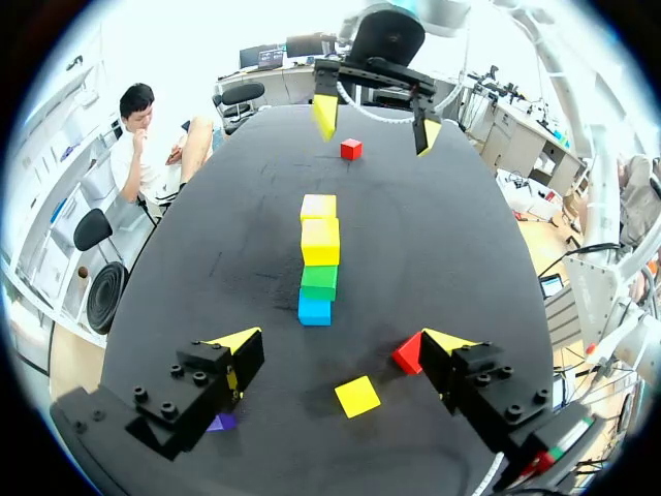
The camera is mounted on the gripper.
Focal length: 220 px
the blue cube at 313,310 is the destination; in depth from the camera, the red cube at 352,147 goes closer
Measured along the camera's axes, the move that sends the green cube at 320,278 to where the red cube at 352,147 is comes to 40 mm right, 220 mm up and 186 mm forward.
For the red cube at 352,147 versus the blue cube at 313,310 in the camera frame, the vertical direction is up.
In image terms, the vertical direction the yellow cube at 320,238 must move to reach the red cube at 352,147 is up.
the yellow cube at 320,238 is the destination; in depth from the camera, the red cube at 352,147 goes closer
